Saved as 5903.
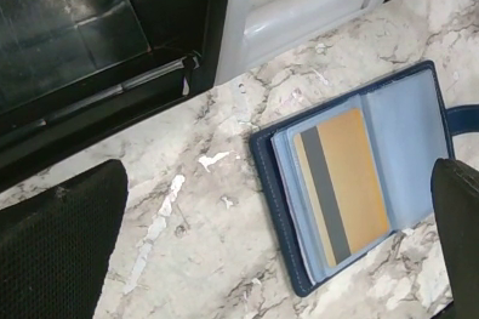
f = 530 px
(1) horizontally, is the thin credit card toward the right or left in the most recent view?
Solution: right
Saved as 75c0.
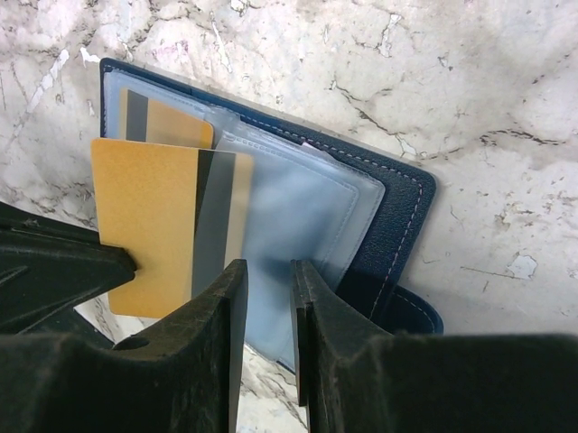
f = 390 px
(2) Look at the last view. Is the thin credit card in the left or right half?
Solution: left
